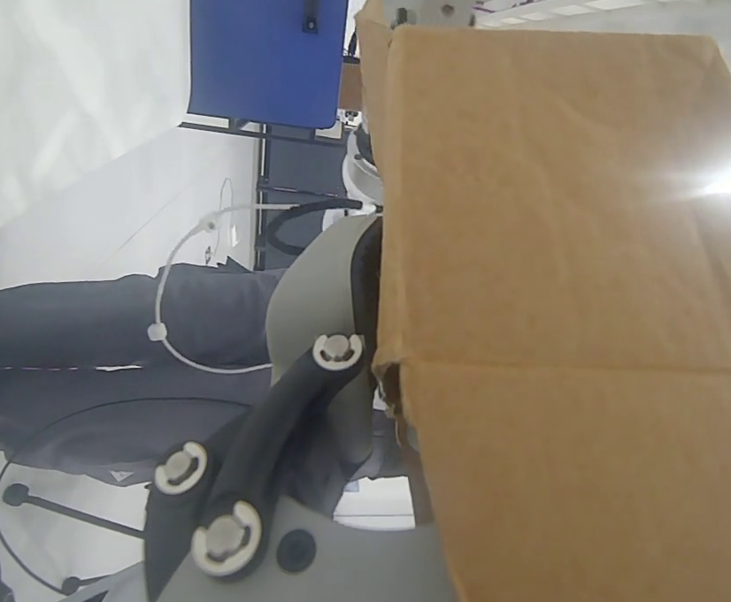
Operator: How far does the camera sit from the carton at pixel (x=592, y=340)?
Robot: 66 millimeters
Operator: How far is it from the point at (x=260, y=502) over to the carton at pixel (x=592, y=340)?
Robot: 58 millimeters
Operator: Give me the range from the camera to the point at (x=661, y=374).
Robot: 64 millimeters
Operator: By how much does the camera's distance to the point at (x=102, y=163) exceed its distance to the point at (x=487, y=124)?
Robot: 256 millimeters
Operator: Which of these two is further from the camera: the point at (x=260, y=502), the point at (x=136, y=237)?
Robot: The point at (x=136, y=237)
